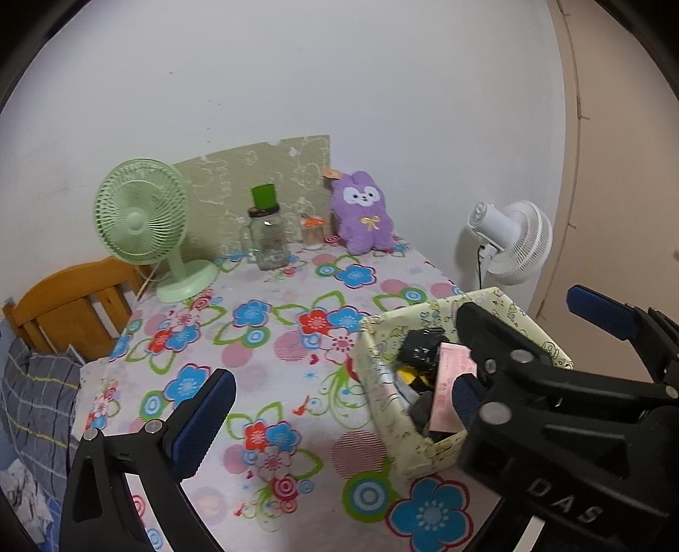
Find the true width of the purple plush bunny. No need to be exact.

0.12 m

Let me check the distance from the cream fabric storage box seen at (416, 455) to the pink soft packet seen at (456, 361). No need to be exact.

0.11 m

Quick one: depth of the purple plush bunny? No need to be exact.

0.59 m

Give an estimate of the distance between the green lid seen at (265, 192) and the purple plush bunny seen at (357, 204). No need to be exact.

0.21 m

